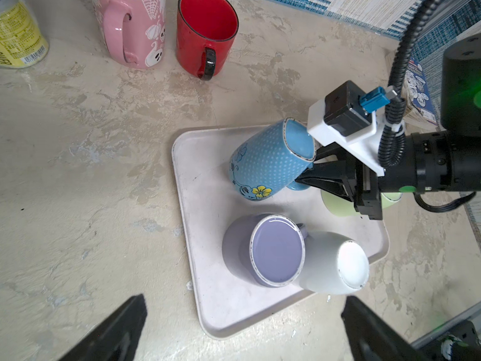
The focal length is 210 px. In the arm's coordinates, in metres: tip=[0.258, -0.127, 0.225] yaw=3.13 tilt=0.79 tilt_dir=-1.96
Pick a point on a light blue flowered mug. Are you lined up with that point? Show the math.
Light blue flowered mug: at (276, 154)
Spot straight below the gripper: (187, 248)
Gap right in the image ≈ 0.073 m
Gap up in the image ≈ 0.096 m
Image right, in the arm's axes = (cos(yaw), sin(yaw)) = (cos(3.13), sin(3.13)) = (-1.000, 0.012)
Image up, in the arm's axes = (-sin(yaw), cos(yaw)) = (-0.012, -1.000)
Move = gap right × image right + gap up × image up = 0.073 × (-1.000, 0.012) + 0.096 × (-0.012, -1.000) = (-0.074, -0.095) m
New position = tip + move = (0.258, -0.127) + (-0.074, -0.095) = (0.184, -0.222) m
Distance to move = √((-0.074)² + (-0.095)²) = 0.120 m
Lined up (within 0.02 m)? 0.120 ≥ 0.02, so no
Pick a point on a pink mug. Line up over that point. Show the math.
Pink mug: at (128, 7)
Spot straight below the gripper: (187, 248)
Gap right in the image ≈ -0.090 m
Gap up in the image ≈ 0.246 m
Image right, in the arm's axes = (cos(yaw), sin(yaw)) = (cos(3.13), sin(3.13)) = (-1.000, 0.012)
Image up, in the arm's axes = (-sin(yaw), cos(yaw)) = (-0.012, -1.000)
Move = gap right × image right + gap up × image up = -0.090 × (-1.000, 0.012) + 0.246 × (-0.012, -1.000) = (0.087, -0.247) m
New position = tip + move = (0.258, -0.127) + (0.087, -0.247) = (0.345, -0.374) m
Distance to move = √(0.087² + (-0.247)²) = 0.262 m
Lined up before moving (within 0.02 m)? 0.262 ≥ 0.02, so no
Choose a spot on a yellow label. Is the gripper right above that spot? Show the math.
Yellow label: at (7, 35)
Spot straight below the gripper: (187, 248)
Gap right in the image ≈ -0.216 m
Gap up in the image ≈ 0.221 m
Image right, in the arm's axes = (cos(yaw), sin(yaw)) = (cos(3.13), sin(3.13)) = (-1.000, 0.012)
Image up, in the arm's axes = (-sin(yaw), cos(yaw)) = (-0.012, -1.000)
Move = gap right × image right + gap up × image up = -0.216 × (-1.000, 0.012) + 0.221 × (-0.012, -1.000) = (0.213, -0.224) m
New position = tip + move = (0.258, -0.127) + (0.213, -0.224) = (0.471, -0.351) m
Distance to move = √(0.213² + (-0.224)²) = 0.309 m
Lined up (within 0.02 m)? 0.309 ≥ 0.02, so no
